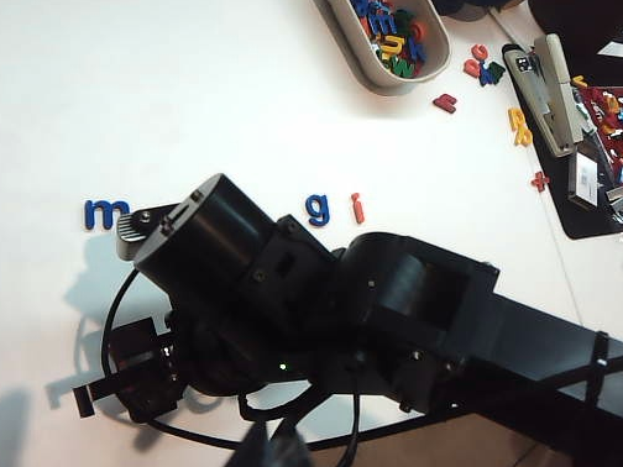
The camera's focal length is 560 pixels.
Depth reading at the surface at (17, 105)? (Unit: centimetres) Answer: 45.9 centimeters.
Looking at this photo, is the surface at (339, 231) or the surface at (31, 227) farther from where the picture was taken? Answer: The surface at (339, 231).
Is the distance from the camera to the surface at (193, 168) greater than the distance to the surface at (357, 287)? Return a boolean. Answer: True
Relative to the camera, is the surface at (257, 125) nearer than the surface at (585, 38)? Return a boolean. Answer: True
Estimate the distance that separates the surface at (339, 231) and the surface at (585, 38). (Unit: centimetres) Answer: 54.0 centimeters.
